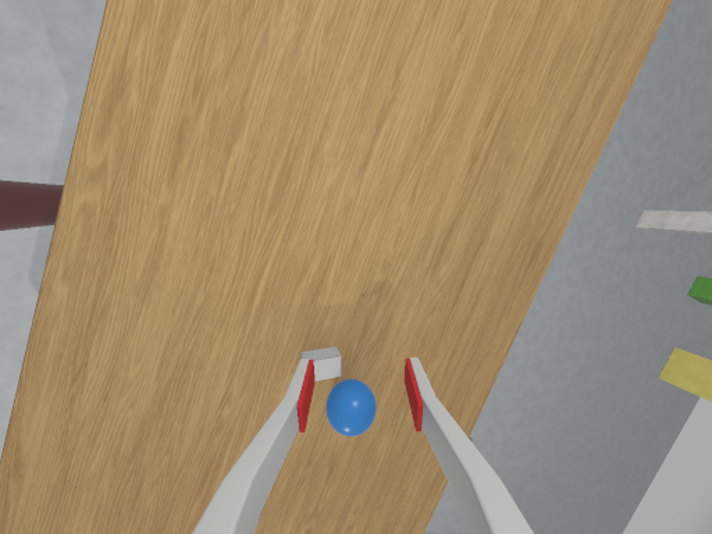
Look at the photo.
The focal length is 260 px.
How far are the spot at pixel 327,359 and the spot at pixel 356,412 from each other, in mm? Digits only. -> 71
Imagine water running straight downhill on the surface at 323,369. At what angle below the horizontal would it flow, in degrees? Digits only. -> 0
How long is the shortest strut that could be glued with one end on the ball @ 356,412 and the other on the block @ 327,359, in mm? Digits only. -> 12
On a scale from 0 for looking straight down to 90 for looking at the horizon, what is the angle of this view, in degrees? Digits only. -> 23
